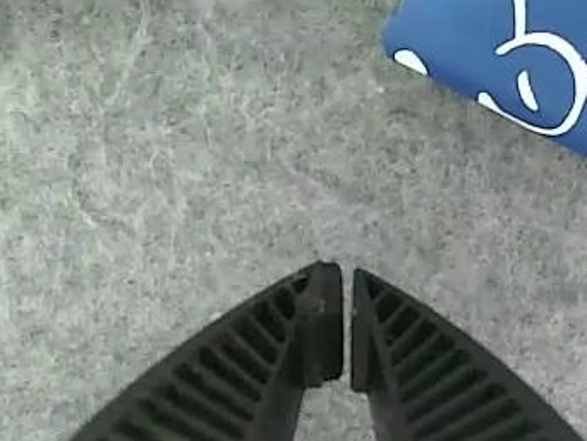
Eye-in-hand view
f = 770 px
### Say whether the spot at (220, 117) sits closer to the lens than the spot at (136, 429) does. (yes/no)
no

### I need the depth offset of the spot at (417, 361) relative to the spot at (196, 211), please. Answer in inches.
-5.5

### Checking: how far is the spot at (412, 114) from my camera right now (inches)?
9.5

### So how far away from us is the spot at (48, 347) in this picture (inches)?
10.3

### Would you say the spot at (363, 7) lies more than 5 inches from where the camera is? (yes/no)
yes

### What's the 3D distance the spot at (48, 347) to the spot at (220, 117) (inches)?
3.6

